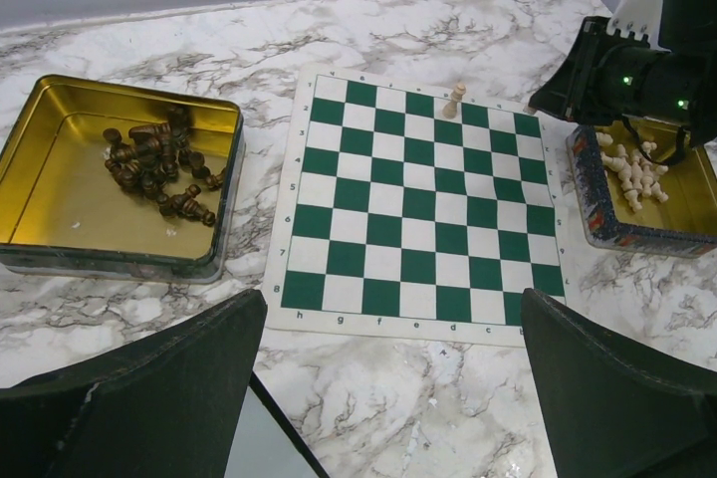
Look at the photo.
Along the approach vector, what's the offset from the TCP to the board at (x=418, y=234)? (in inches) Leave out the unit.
8.8
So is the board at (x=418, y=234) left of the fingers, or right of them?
right
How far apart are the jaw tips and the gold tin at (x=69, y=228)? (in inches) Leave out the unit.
14.7
